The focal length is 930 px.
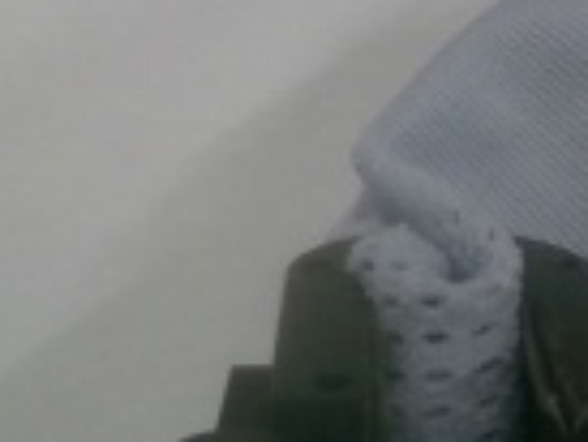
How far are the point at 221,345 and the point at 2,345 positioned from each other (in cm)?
2.9

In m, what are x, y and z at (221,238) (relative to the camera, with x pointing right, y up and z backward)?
(-0.011, -0.003, -0.143)

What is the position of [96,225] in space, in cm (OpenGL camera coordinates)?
(-2.9, -0.1, -14.1)

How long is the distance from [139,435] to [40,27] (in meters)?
0.079

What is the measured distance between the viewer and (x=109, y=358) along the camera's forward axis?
0.127m

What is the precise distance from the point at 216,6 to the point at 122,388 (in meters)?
0.082

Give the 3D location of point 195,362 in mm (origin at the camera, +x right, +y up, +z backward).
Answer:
(-13, -20, -129)

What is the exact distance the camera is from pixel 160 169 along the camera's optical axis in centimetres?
15.0

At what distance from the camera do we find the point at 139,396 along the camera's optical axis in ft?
0.408

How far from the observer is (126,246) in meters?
0.139

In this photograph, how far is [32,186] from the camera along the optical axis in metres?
0.143

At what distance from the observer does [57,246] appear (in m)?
0.137

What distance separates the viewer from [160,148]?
0.499 feet

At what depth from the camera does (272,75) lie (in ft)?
0.551

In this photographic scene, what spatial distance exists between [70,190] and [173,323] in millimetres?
28

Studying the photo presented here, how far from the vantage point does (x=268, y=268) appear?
14.1 centimetres
